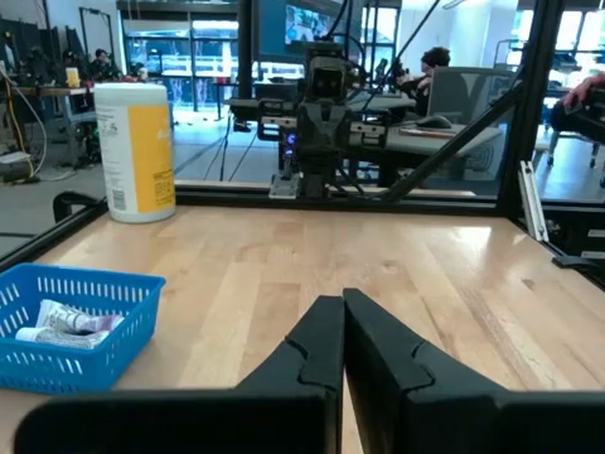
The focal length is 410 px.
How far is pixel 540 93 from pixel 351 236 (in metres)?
0.403

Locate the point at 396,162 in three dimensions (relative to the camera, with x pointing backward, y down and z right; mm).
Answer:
(-1128, -179, 258)

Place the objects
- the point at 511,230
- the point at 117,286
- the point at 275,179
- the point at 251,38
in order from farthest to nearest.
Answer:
the point at 251,38, the point at 275,179, the point at 511,230, the point at 117,286

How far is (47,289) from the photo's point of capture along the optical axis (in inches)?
15.33

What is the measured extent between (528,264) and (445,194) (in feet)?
0.930

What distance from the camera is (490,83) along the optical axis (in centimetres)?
192.3

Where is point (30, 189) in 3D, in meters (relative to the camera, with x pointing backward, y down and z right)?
(-3.681, -0.338, -2.476)

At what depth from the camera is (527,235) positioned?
0.670 m

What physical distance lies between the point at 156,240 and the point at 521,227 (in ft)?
1.971

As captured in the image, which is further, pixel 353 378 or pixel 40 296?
pixel 40 296

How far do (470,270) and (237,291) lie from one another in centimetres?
30.6

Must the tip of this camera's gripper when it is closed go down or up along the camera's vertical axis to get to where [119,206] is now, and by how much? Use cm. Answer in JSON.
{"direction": "up", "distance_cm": 5.4}

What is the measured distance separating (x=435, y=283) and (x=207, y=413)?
0.499 meters

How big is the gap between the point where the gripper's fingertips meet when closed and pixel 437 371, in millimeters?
47

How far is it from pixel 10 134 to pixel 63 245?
457.2 centimetres

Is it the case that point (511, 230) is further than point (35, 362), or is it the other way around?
point (511, 230)

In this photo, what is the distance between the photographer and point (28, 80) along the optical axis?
3.706 meters

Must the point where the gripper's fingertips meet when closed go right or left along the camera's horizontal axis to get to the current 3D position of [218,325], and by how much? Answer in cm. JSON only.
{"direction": "left", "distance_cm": 9.3}

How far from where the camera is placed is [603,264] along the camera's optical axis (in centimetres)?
77.4

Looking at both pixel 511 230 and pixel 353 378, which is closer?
pixel 353 378

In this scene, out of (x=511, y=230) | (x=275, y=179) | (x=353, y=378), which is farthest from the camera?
(x=275, y=179)

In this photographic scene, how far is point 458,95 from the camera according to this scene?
193.7 centimetres

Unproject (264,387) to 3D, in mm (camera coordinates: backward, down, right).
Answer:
(-58, 23, -6)

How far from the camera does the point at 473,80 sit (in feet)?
6.328

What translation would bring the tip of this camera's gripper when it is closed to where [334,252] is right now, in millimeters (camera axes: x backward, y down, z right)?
(-470, 16, 36)

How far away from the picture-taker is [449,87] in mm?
1938

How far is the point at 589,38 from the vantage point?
3884mm
